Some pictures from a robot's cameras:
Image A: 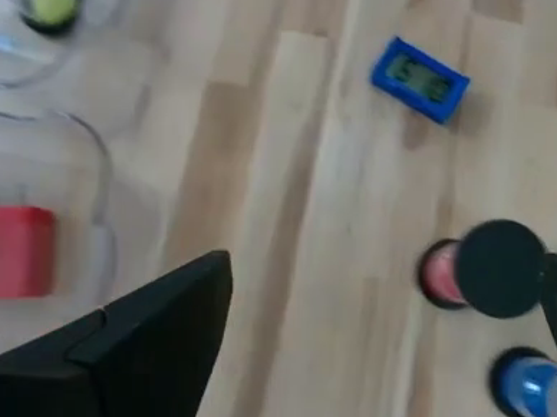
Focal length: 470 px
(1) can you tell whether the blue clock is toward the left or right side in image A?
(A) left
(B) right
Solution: B
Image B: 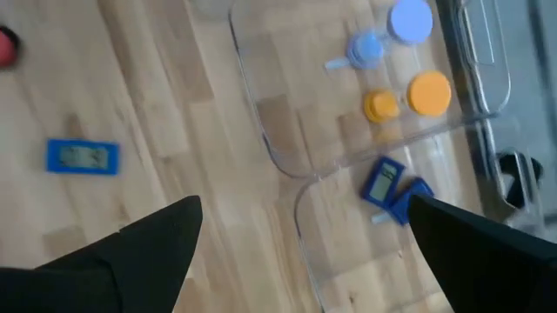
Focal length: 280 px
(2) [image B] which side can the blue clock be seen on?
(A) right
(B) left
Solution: B
